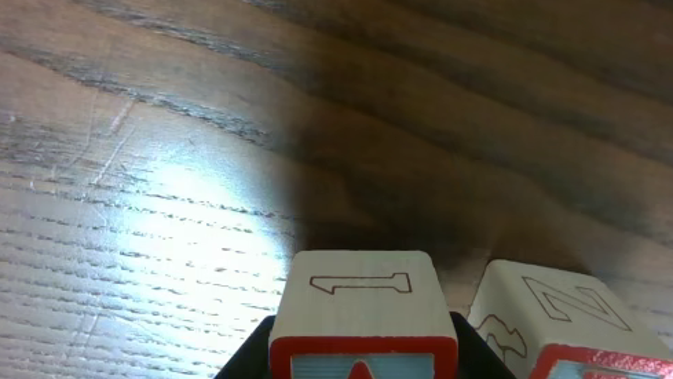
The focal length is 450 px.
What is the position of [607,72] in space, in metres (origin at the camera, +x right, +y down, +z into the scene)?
(0.059, -0.025, 0.094)

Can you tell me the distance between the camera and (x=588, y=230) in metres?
0.11

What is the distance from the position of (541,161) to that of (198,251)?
0.08 metres

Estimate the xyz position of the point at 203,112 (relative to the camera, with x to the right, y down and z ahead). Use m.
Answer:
(-0.028, -0.016, 0.096)

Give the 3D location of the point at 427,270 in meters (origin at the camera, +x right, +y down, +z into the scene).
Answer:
(0.019, 0.017, 0.092)

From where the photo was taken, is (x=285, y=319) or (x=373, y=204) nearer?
(x=285, y=319)

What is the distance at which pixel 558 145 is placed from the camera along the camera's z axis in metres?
0.10

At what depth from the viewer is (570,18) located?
0.09 m

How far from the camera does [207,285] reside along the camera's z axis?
11.1cm

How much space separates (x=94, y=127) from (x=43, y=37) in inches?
0.76

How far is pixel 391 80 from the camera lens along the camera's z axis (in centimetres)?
9.4

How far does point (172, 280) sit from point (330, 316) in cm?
5.0

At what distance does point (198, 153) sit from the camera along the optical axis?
0.325 ft

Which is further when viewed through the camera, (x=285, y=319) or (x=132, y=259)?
(x=132, y=259)

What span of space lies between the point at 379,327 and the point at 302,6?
63 millimetres

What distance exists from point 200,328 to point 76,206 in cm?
4.2

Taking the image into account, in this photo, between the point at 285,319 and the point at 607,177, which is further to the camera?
the point at 607,177

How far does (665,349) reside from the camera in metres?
0.09

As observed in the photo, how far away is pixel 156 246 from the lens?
107mm

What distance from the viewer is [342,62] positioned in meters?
0.09

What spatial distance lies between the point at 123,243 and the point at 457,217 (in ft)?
0.26
